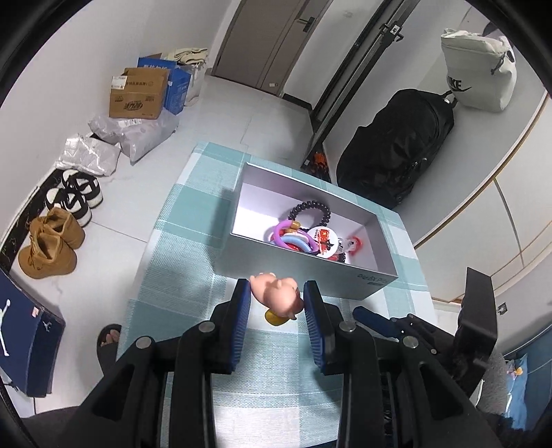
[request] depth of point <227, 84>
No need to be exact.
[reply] Approximately 179 centimetres
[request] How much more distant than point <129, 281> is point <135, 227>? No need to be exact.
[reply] Approximately 10 centimetres
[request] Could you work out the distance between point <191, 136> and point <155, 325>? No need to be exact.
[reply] Approximately 112 centimetres
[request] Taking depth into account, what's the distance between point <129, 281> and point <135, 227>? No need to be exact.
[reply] Approximately 19 centimetres
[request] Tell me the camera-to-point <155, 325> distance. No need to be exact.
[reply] Approximately 14 centimetres
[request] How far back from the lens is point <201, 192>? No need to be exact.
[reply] Approximately 24 centimetres
